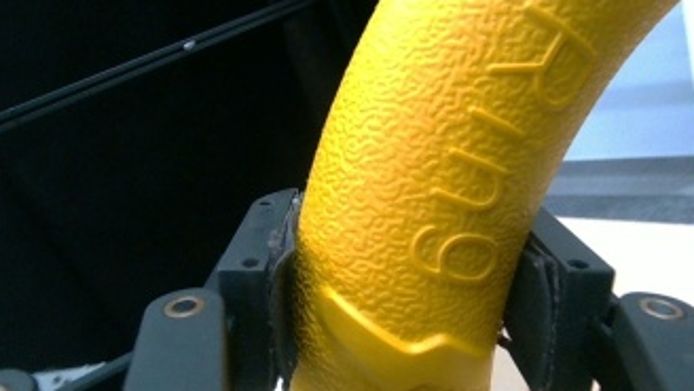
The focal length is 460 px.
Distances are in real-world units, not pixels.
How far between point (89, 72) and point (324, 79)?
0.735 metres

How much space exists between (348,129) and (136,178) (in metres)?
1.291

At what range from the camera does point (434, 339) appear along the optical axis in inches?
2.86

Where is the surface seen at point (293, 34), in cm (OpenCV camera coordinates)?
(-17.6, -52.7, 151.6)

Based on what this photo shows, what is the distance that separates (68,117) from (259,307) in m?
1.258

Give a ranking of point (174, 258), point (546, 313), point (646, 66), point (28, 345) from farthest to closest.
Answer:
point (646, 66)
point (174, 258)
point (28, 345)
point (546, 313)

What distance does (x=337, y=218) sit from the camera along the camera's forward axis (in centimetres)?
7.4

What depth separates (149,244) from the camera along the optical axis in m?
1.268

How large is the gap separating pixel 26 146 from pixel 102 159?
0.162m

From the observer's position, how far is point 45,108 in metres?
1.035

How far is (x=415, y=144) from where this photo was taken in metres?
0.068

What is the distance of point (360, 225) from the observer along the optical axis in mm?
72

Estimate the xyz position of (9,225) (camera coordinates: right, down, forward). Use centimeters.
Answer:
(-78.2, 6.9, 107.1)

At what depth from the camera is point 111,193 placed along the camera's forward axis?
1.202m

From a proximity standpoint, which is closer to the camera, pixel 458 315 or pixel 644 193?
pixel 458 315

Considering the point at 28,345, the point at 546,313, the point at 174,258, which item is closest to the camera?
the point at 546,313

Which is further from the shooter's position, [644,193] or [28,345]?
[644,193]

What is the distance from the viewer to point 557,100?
6.6 centimetres

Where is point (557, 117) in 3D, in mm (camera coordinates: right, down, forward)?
(31, -12, 67)

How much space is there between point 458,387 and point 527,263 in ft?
0.080

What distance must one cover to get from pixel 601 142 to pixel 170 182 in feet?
4.975

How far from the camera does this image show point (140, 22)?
1.214 m

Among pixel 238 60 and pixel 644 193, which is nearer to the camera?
pixel 238 60
